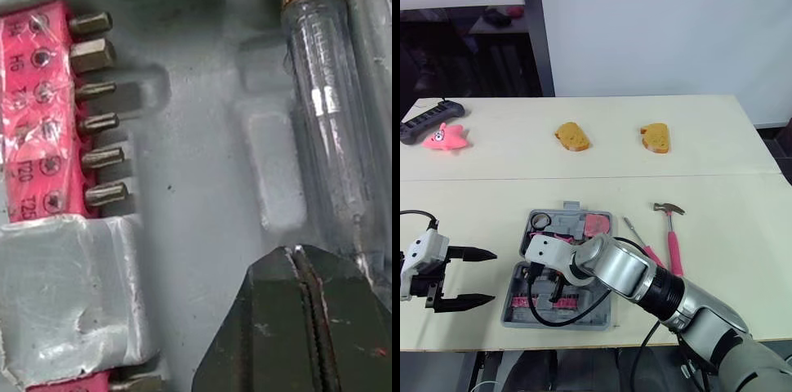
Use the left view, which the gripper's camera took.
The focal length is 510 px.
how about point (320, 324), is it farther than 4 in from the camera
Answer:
Nope.
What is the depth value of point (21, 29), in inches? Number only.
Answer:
4.5
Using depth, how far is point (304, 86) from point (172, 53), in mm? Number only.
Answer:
31
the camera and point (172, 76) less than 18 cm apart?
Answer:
Yep.
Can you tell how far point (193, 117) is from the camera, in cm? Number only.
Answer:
11.3
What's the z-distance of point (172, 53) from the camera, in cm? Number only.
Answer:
11.7
